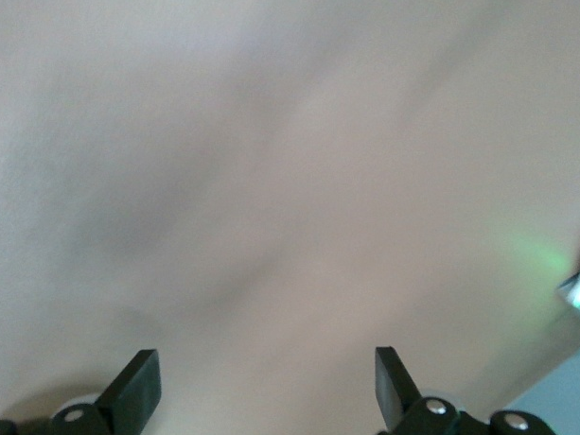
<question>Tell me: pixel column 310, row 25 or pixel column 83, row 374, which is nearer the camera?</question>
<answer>Pixel column 310, row 25</answer>
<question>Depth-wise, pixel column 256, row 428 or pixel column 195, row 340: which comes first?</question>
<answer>Pixel column 195, row 340</answer>
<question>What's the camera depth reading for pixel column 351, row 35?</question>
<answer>About 9.4 inches</answer>
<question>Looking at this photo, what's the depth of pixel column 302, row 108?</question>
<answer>About 10.0 inches</answer>
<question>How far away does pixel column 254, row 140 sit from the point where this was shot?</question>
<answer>About 10.1 inches</answer>
